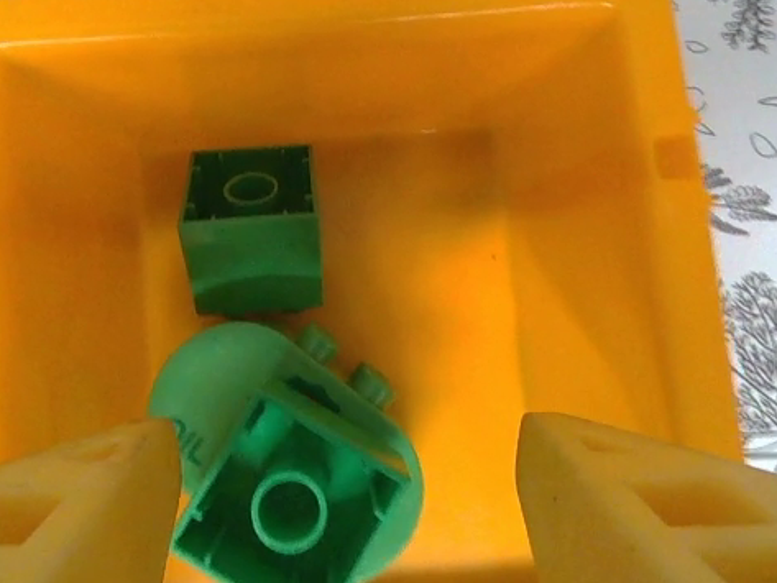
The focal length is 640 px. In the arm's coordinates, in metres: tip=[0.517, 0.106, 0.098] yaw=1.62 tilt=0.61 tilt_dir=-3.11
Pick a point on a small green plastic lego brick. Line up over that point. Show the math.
Small green plastic lego brick: at (288, 482)
Spot straight below the gripper: (346, 418)
Error right in the image ≈ -0.011 m
Error up in the image ≈ -0.011 m
Image right, in the arm's axes = (cos(yaw), sin(yaw)) = (cos(1.62), sin(1.62)) = (-0.049, 0.999)
Image up, in the arm's axes = (-sin(yaw), cos(yaw)) = (-0.999, -0.049)
Move = error right × image right + error up × image up = -0.011 × (-0.049, 0.999) + (-0.011) × (-0.999, -0.049) = (0.012, -0.010) m
Target = tip + move = (0.517, 0.106) + (0.012, -0.010) = (0.529, 0.096) m
Distance to move = √(0.012² + (-0.010)²) = 0.016 m
Lined up before moving (within 0.02 m)? 0.016 < 0.02, so yes
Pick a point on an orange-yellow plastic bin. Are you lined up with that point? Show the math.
Orange-yellow plastic bin: at (600, 137)
Spot straight below the gripper: (346, 418)
Error right in the image ≈ 0.045 m
Error up in the image ≈ 0.049 m
Image right, in the arm's axes = (cos(yaw), sin(yaw)) = (cos(1.62), sin(1.62)) = (-0.049, 0.999)
Image up, in the arm's axes = (-sin(yaw), cos(yaw)) = (-0.999, -0.049)
Move = error right × image right + error up × image up = 0.045 × (-0.049, 0.999) + 0.049 × (-0.999, -0.049) = (-0.051, 0.043) m
Target = tip + move = (0.517, 0.106) + (-0.051, 0.043) = (0.466, 0.149) m
Distance to move = √((-0.051)² + 0.043²) = 0.067 m
Lined up (within 0.02 m)? 0.067 ≥ 0.02, so no
